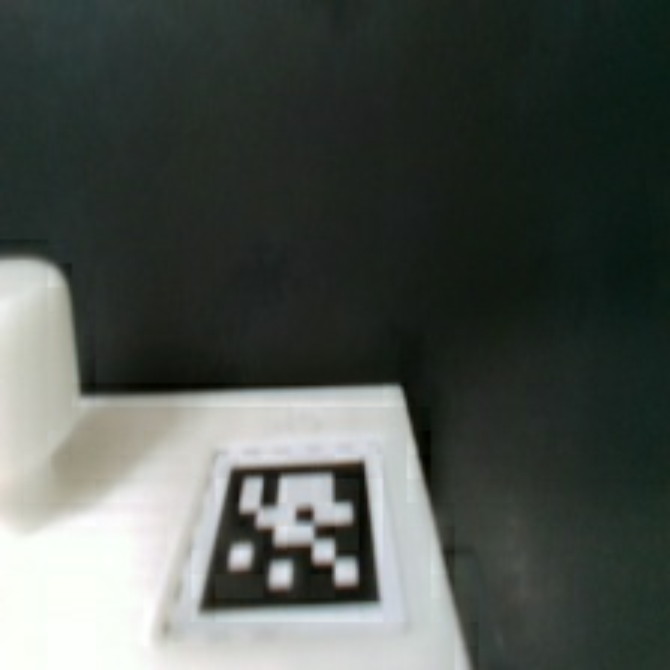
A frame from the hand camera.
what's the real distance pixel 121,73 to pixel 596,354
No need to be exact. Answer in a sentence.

The real-world distance between pixel 121,73 and pixel 596,354 is approximately 0.09 m.

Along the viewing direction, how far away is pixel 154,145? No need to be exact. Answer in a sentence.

Looking through the camera, pixel 154,145 is about 0.08 m away.

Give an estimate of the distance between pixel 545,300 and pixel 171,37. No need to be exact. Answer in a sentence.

The straight-line distance between pixel 545,300 and pixel 171,37 is 0.07 m.

